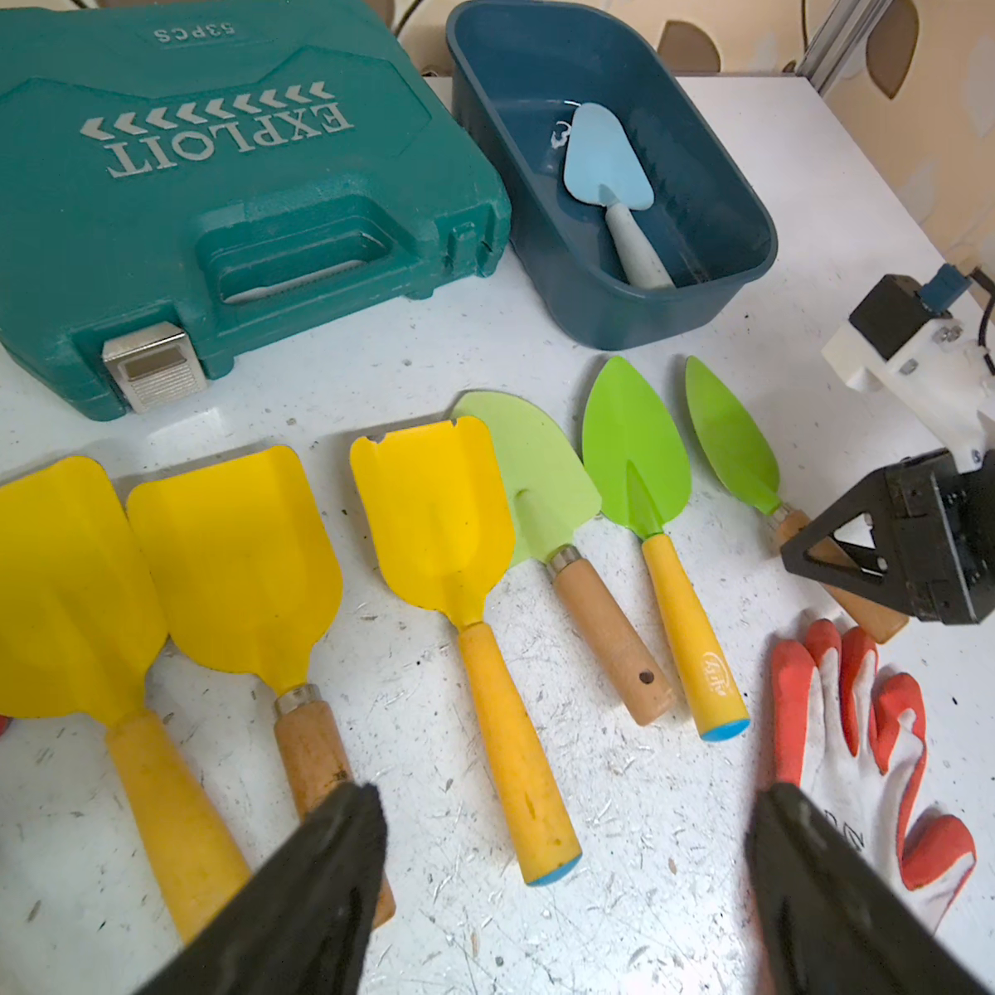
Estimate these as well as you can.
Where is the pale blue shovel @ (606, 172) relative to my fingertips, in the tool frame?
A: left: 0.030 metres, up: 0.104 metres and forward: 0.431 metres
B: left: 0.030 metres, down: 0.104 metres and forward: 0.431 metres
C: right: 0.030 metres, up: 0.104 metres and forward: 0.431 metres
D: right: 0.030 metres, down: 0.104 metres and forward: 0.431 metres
C

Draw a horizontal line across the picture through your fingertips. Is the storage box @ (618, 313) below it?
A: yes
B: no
B

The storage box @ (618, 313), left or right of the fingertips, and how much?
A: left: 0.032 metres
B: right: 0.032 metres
B

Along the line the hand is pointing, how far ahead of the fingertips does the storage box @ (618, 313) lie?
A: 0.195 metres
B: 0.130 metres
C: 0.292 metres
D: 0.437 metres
C

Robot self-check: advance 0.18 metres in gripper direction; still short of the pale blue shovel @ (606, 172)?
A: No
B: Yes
B

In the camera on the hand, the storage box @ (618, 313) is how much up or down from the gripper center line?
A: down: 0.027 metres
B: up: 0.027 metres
B

